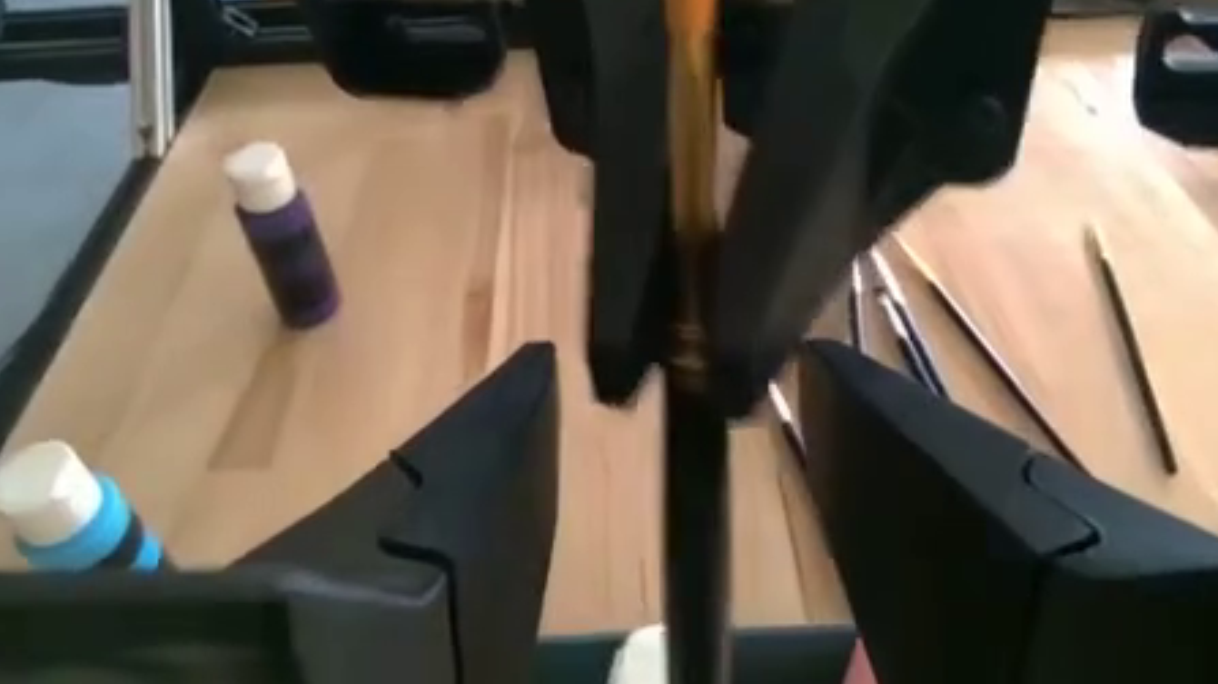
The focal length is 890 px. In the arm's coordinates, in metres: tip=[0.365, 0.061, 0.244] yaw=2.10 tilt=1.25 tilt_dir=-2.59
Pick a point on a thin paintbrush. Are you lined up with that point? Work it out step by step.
Thin paintbrush: pixel (682, 197)
Going straight down, the gripper lands at: (698, 370)
Offset right in the picture ≈ -0.001 m
Offset up in the picture ≈ 0.004 m
Picture right, in the arm's axes = (cos(yaw), sin(yaw)) = (cos(2.10), sin(2.10)) = (-0.505, 0.863)
Picture up, in the arm's axes = (-sin(yaw), cos(yaw)) = (-0.863, -0.505)
Move = offset right · picture right + offset up · picture up = -0.001 · (-0.505, 0.863) + 0.004 · (-0.863, -0.505) = (-0.003, -0.003) m
New position = tip + move = (0.365, 0.061) + (-0.003, -0.003) = (0.362, 0.058) m
Distance to move = √((-0.003)² + (-0.003)²) = 0.004 m
Lined up (within 0.02 m)? 0.004 < 0.02, so yes
